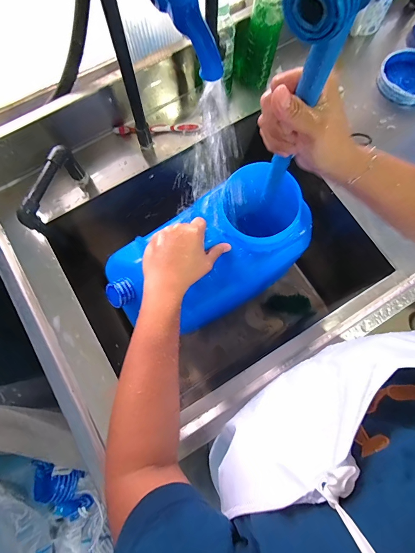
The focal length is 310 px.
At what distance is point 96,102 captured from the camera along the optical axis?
0.614 m

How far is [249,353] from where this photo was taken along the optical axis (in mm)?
882

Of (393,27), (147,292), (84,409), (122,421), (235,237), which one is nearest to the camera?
(122,421)

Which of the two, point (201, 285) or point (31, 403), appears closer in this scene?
point (201, 285)

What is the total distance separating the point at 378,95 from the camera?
0.652 m

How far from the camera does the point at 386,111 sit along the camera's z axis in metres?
0.656

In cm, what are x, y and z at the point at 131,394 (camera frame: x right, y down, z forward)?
(-7.9, 12.2, 31.7)

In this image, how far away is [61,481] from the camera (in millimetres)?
620

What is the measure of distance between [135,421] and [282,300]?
0.640 meters

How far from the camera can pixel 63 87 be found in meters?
0.533

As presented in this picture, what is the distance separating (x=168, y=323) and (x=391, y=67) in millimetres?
727

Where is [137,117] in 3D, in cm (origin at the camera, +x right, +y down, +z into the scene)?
(-12.5, -28.5, 54.6)

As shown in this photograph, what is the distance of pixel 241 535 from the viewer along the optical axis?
0.754ft

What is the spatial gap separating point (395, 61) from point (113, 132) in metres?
0.617

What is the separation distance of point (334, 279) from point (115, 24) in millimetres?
730

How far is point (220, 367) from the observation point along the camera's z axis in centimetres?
87.3

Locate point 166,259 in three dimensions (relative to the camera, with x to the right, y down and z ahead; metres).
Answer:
(-0.052, -0.021, 0.387)

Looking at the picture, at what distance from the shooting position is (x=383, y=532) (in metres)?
0.167

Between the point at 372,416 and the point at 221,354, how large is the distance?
65.0cm

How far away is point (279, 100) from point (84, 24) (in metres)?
0.438

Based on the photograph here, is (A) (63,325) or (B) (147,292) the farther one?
(A) (63,325)

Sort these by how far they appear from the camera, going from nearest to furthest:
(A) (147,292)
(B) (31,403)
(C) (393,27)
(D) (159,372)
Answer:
(D) (159,372) → (A) (147,292) → (B) (31,403) → (C) (393,27)
